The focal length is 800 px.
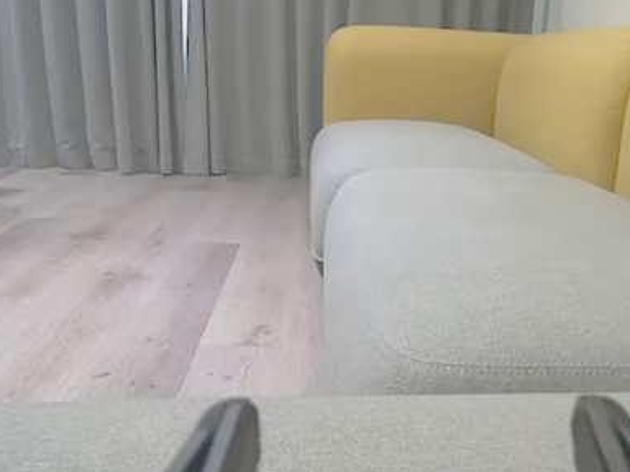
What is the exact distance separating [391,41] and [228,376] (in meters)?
1.71

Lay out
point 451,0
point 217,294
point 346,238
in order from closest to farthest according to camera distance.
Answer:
point 346,238, point 217,294, point 451,0

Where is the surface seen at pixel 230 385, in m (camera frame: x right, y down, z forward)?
(-0.149, 0.270, 1.443)

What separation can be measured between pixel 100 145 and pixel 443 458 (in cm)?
355.2

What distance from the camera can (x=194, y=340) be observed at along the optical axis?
1663mm

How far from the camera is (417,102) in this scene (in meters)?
2.87

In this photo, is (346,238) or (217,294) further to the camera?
(217,294)

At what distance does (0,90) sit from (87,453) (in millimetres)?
3632

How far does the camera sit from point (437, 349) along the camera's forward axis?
2.239 feet

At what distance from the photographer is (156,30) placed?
368.5cm

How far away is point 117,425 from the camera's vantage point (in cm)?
44.8

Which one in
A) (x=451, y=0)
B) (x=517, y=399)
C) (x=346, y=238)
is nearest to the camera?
(x=517, y=399)

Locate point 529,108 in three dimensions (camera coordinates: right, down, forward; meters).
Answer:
(0.632, -0.371, 2.381)

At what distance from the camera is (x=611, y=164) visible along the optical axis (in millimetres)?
1748

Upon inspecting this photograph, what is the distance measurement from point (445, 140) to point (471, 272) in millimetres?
1431

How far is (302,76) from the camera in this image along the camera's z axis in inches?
147.08

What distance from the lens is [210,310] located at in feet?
6.09

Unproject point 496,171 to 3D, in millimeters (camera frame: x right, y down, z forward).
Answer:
(380, -134, 1681)

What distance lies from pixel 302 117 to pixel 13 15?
1257 mm

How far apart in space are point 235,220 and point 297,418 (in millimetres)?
2366

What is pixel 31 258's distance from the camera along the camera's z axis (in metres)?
2.26

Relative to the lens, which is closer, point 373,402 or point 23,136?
point 373,402

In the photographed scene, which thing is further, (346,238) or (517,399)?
(346,238)
